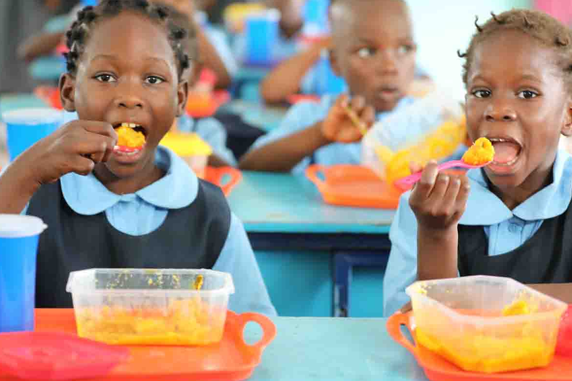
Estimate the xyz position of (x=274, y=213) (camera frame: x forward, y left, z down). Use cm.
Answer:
(207, 2, 4)

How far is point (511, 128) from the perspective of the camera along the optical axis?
159 cm

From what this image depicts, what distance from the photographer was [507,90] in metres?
1.60

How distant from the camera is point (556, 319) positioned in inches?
45.0

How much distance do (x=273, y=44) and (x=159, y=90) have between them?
316 centimetres

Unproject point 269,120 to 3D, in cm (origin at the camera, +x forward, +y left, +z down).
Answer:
(332, 5, -22)

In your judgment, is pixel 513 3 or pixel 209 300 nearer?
pixel 209 300

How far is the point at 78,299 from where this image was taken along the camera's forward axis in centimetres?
121

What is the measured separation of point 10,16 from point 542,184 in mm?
5742

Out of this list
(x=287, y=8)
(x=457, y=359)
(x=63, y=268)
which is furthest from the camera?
(x=287, y=8)

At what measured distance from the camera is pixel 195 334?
47.1 inches

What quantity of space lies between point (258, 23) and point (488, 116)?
3.17m

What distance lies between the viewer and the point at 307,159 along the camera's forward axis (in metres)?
2.73

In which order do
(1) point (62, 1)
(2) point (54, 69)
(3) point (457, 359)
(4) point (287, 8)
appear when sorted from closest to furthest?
(3) point (457, 359), (2) point (54, 69), (4) point (287, 8), (1) point (62, 1)

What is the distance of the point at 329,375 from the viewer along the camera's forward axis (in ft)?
3.76

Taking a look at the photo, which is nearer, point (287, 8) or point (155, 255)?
point (155, 255)

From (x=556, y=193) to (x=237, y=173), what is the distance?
82 cm

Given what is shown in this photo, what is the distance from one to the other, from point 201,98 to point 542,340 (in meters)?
2.05

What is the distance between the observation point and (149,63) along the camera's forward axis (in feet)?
5.29

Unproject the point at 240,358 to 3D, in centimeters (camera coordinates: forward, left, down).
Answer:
(117, 5, 18)

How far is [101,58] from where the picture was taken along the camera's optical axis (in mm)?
1614

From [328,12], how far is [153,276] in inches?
101
